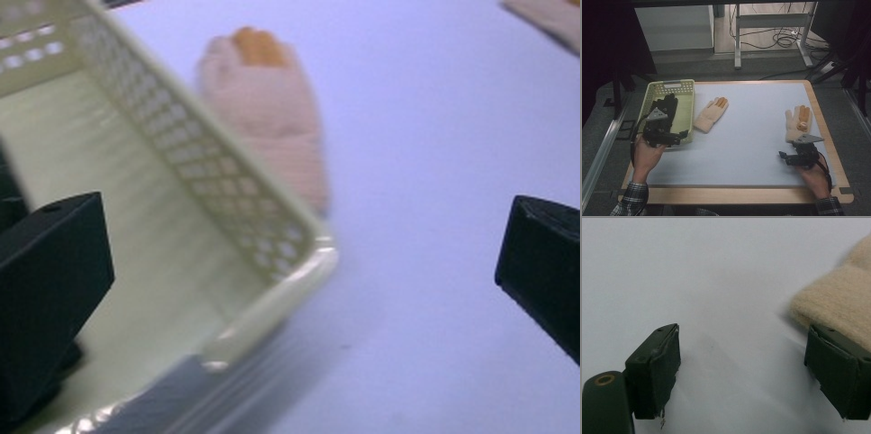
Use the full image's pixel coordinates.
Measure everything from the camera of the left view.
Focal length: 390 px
> In terms of depth, which comes first from the camera: the bare mat seen at (439, 136) or the basket wall seen at (195, 143)?
The basket wall, I think.
> What depth does the camera see point (343, 223) at?
0.255 metres from the camera.
> I'd like the distance from the camera to point (488, 270).
Roughly 0.247 metres from the viewpoint.
> Estimate the camera's range to point (305, 418).
Maybe 0.190 metres.
> What's the distance to point (323, 71) from the camera position?
About 0.343 metres from the camera.
> how far is point (520, 221) from the bare mat seen at (439, 136) in real life
About 0.251 metres.
> How far away from the viewer does point (497, 349) sit?
Around 0.218 metres.
> Please report the distance between the lens and point (520, 221).
I'd say 0.077 metres.
